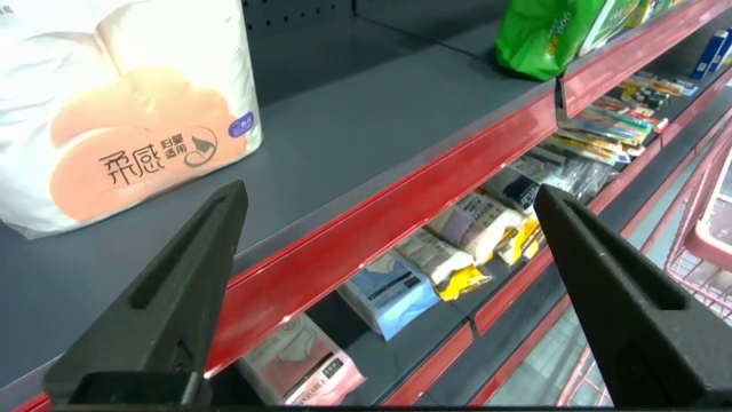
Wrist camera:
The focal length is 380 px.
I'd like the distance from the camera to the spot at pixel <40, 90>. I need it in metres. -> Somewhere near 0.170 metres.
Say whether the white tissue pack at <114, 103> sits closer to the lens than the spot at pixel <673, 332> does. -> no
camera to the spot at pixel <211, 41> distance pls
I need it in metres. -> Roughly 0.209 metres from the viewpoint.
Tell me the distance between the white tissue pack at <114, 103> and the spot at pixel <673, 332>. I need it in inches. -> Around 9.4 inches.
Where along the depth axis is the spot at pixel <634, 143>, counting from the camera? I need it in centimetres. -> 96.4 centimetres.
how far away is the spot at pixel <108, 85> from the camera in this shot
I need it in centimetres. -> About 18.7 centimetres from the camera.
